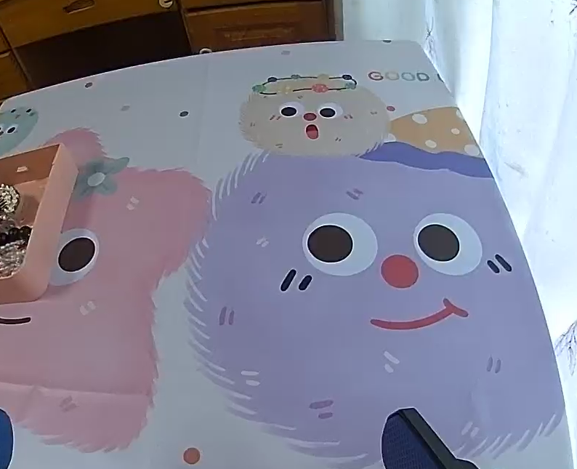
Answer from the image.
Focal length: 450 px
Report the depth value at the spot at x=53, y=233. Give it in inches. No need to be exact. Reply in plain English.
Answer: About 16 inches from the camera.
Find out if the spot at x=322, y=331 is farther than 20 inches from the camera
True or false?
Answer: false
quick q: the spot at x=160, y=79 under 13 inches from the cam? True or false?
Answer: false
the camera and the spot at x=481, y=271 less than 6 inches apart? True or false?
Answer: false
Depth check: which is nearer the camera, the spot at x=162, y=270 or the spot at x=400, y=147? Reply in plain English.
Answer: I'd say the spot at x=162, y=270.
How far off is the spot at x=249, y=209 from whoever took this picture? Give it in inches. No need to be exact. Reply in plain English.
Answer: 17 inches.
